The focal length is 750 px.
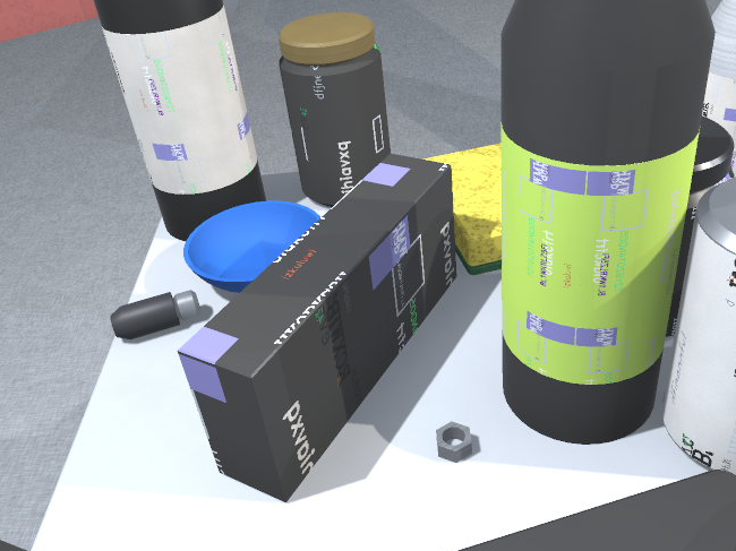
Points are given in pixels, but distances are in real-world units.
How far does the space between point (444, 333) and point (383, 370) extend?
0.05 meters

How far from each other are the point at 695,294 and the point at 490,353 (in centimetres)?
13.4

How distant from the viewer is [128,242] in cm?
183.4

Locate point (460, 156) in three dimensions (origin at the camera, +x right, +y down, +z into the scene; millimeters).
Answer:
(66, -85, 530)

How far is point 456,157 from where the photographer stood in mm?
529

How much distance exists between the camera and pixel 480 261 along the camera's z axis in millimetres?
459

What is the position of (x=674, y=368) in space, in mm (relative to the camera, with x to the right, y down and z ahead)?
(136, 41, 329)

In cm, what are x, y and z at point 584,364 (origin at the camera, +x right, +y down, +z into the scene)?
(9.4, 3.9, 32.2)

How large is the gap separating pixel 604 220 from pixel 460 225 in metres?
0.19

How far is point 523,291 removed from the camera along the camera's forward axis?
0.32m

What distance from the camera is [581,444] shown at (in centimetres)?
35.2

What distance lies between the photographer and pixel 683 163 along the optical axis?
0.27m

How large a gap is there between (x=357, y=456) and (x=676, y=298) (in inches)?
7.12

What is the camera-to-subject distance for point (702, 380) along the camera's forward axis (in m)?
0.31

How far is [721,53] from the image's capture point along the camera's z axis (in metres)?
0.41

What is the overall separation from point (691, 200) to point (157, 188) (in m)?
0.34

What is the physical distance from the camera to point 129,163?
2.18 meters
